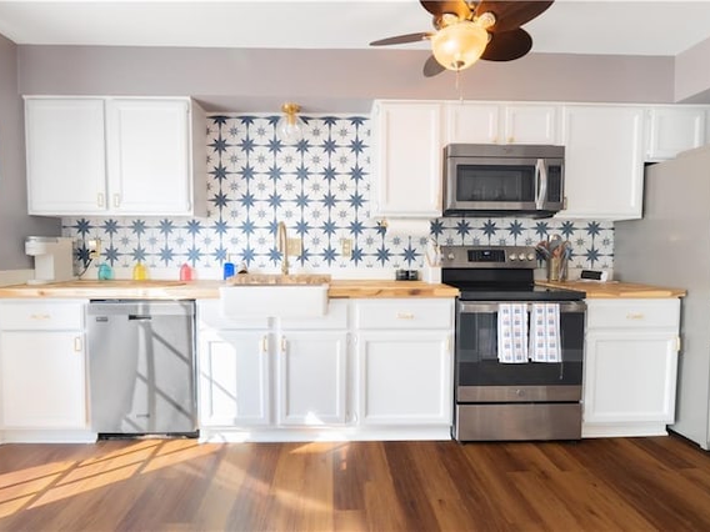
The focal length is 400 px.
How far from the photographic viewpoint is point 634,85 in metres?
2.68

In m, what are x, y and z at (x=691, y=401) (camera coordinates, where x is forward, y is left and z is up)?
(2.44, -1.99, -0.80)

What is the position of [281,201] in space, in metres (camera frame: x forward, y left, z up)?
(2.94, 0.54, 0.47)

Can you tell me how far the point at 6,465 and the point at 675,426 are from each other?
3866 millimetres

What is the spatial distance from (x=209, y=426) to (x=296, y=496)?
754mm

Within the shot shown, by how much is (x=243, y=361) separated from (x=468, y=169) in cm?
181

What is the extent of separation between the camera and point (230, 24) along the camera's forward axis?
227 cm

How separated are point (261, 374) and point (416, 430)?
997mm

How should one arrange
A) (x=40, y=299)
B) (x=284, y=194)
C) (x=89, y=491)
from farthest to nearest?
(x=284, y=194), (x=40, y=299), (x=89, y=491)

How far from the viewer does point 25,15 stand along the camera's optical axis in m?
2.19

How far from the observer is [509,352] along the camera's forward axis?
7.66 feet

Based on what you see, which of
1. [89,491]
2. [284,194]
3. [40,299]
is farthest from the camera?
[284,194]

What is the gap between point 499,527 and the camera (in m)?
1.70

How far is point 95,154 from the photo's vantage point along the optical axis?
253 cm

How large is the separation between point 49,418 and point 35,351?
40cm

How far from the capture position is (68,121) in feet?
8.27

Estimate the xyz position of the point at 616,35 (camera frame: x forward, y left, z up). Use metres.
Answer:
(2.44, -1.56, 1.37)

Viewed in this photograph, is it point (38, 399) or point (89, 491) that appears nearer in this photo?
point (89, 491)

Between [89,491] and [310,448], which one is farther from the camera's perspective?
[310,448]

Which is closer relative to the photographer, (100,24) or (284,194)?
(100,24)

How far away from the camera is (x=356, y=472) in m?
2.09

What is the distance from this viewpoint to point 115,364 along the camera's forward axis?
2.30 meters

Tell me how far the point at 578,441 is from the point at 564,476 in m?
0.46
